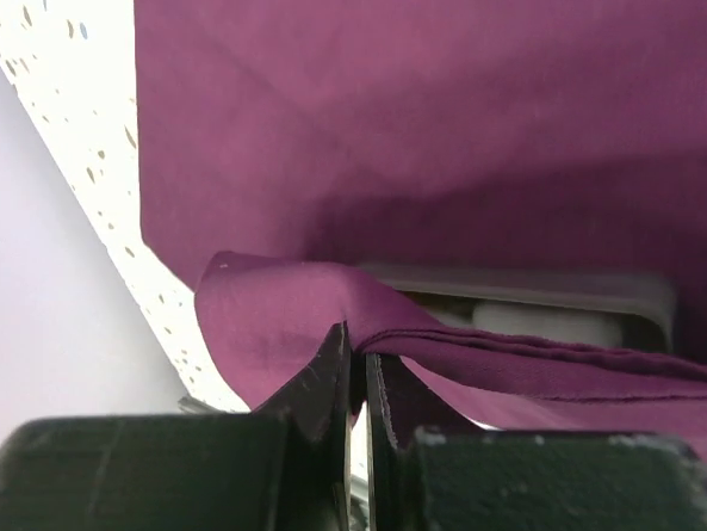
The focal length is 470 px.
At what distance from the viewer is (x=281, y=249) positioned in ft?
1.251

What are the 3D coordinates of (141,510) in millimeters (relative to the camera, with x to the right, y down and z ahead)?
(-14, 16, 30)

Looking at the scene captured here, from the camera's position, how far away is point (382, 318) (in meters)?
0.139

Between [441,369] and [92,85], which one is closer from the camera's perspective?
[441,369]

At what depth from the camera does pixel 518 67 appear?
200 millimetres

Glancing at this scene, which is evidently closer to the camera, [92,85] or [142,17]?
[142,17]

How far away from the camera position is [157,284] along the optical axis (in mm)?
588

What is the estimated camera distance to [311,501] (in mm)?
54

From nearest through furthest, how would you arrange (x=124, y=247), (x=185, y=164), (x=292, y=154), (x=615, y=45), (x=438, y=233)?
(x=615, y=45)
(x=438, y=233)
(x=292, y=154)
(x=185, y=164)
(x=124, y=247)

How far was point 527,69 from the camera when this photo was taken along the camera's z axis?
0.651ft

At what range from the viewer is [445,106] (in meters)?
0.230

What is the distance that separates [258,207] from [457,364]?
277mm

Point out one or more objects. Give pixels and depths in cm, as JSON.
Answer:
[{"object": "cloth", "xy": [426, 124], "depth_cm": 24.2}, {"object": "steel tray", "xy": [545, 289], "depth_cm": 22.3}]

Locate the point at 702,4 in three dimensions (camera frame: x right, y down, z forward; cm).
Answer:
(11.7, -8.7, 15.5)

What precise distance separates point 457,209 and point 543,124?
0.215ft

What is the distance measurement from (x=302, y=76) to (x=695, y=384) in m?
0.240

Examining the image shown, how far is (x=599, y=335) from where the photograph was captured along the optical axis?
21.1 cm

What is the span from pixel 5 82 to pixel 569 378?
68.7cm
